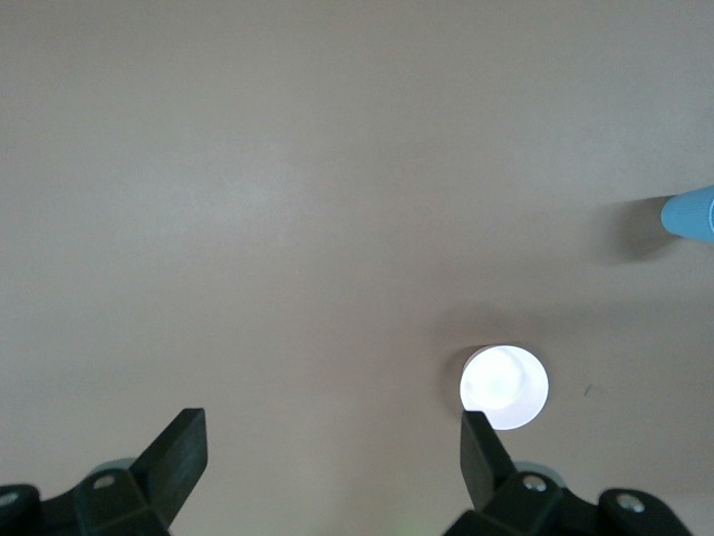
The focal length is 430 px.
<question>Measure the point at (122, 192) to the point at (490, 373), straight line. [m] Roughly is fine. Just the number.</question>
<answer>0.59</answer>
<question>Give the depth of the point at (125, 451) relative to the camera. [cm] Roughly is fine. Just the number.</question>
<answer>66</answer>
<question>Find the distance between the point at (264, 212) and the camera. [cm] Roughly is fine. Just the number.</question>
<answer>61</answer>
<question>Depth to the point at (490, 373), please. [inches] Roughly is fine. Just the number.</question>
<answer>24</answer>
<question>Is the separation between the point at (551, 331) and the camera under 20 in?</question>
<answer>Nope</answer>
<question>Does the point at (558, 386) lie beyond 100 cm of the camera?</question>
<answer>Nope</answer>
